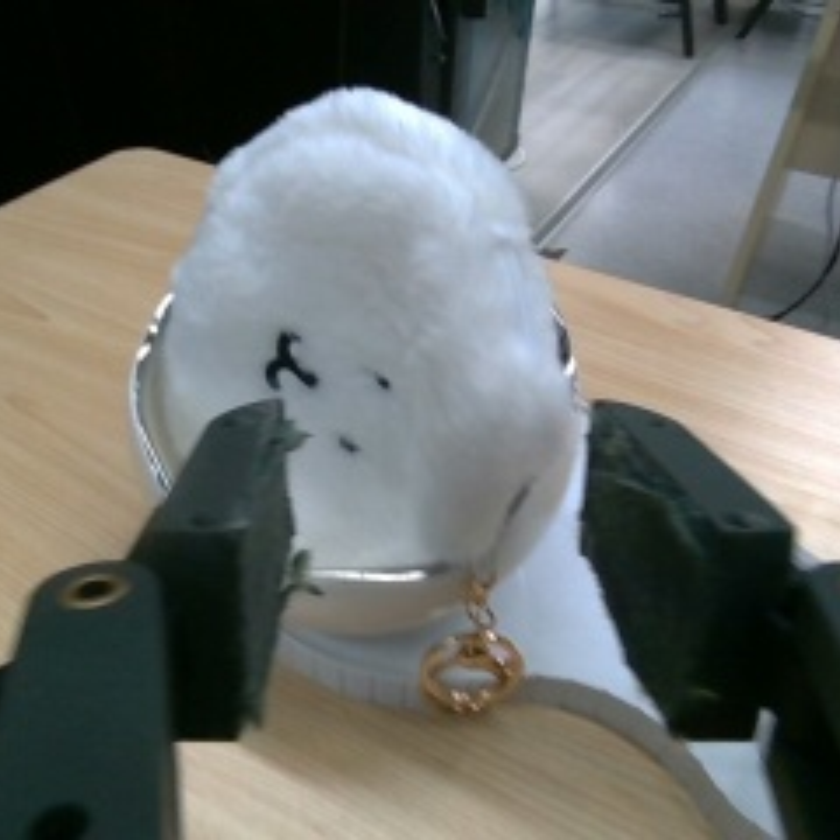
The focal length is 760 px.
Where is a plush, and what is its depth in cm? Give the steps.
Position in the image: (365, 295)
Edges: (294, 108), (423, 621)
Size in pixels = √((423 − 294)² + (621 − 108)²) = 529 px
Physical size ≈ 14.0 cm
Distance from the camera = focal length × physical size / size in pixels = 760 × 14.0 / 529 = 20.1 cm
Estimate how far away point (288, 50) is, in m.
1.308
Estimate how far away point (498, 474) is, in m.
0.175
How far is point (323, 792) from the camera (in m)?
0.222
